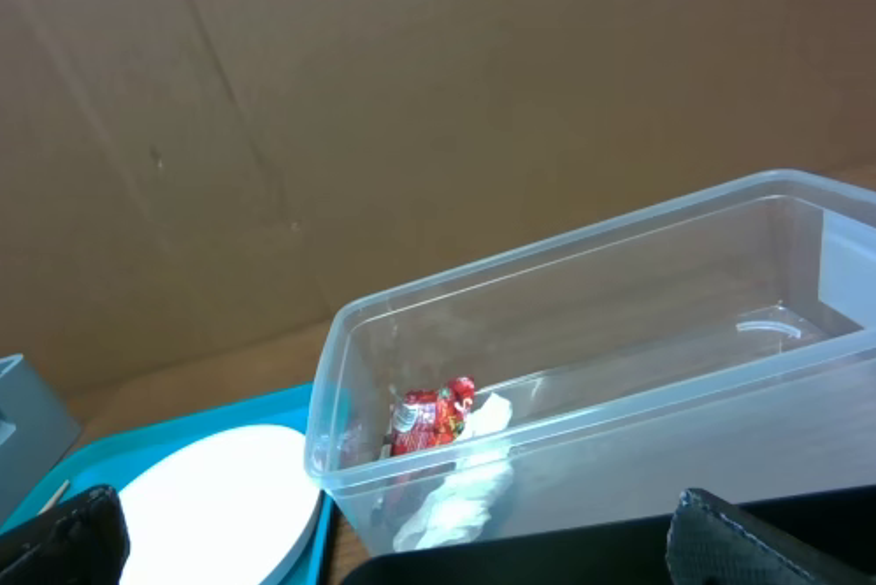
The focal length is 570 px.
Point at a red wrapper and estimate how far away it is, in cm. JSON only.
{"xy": [429, 415], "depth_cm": 39.3}
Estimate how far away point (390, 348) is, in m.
0.42
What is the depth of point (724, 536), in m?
0.08
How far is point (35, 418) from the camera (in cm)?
56.5
